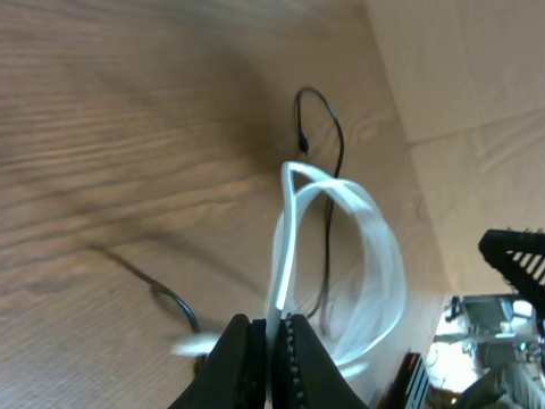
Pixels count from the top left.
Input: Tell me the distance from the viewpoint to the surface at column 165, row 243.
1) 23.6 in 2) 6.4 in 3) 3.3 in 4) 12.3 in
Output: 4) 12.3 in
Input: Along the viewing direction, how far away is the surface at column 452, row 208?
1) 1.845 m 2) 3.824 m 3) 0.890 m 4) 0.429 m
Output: 3) 0.890 m
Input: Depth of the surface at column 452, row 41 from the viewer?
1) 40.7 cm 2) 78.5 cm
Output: 2) 78.5 cm
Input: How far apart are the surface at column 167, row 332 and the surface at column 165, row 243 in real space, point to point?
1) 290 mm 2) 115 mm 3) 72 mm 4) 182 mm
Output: 3) 72 mm
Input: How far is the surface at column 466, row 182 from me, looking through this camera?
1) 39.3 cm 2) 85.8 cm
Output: 2) 85.8 cm
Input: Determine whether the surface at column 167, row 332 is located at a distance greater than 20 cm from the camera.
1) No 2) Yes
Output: 2) Yes
